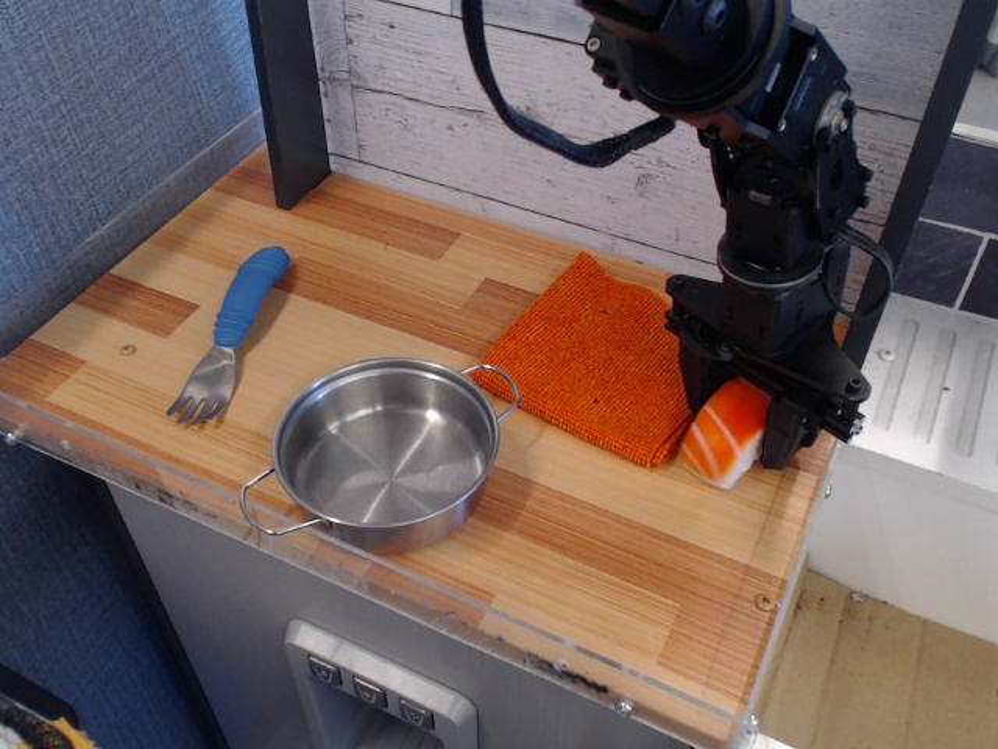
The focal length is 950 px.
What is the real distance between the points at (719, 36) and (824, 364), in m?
0.179
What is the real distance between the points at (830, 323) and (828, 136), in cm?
11.1
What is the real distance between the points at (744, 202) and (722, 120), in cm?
6.2
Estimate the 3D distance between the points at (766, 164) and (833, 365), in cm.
8.9
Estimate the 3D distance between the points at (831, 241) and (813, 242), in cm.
1.0
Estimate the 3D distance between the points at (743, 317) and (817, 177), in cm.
8.1
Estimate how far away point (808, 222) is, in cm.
34.9
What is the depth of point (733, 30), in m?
0.246
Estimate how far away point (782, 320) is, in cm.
37.5
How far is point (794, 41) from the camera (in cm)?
28.9
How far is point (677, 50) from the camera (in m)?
0.234
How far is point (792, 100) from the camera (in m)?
0.287
